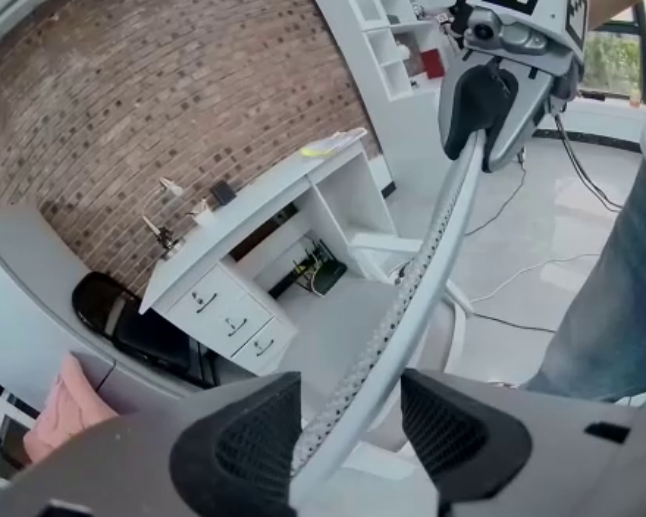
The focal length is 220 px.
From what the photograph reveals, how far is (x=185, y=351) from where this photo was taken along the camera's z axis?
3.359 feet

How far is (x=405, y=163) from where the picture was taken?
161.2 cm

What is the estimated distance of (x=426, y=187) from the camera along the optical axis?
1606mm

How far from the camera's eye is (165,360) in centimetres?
87.7

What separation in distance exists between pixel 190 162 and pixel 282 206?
70.3cm

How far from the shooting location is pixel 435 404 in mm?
74

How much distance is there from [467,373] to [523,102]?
89.4cm

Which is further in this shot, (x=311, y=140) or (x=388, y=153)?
(x=388, y=153)

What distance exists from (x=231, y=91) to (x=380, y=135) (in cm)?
112.9

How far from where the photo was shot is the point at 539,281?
726 millimetres

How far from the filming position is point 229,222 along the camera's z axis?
899 millimetres

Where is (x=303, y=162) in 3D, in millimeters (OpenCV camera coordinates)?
(-103, -470, 1036)

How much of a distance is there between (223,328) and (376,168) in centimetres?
164.3

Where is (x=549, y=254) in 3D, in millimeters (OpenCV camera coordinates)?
(1100, -16, 763)

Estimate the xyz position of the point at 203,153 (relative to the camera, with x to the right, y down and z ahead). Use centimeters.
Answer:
(-69.6, -59.6, 114.0)

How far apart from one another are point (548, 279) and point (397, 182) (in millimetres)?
1437

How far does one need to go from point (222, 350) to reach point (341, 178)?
1150 millimetres

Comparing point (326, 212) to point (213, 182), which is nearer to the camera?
point (326, 212)

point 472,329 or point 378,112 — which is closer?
point 472,329

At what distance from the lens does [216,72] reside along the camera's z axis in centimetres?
100.4

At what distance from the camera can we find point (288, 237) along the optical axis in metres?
1.440

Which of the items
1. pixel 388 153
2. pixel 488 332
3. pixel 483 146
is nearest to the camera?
pixel 483 146

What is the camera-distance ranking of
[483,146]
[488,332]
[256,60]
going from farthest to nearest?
[256,60], [488,332], [483,146]
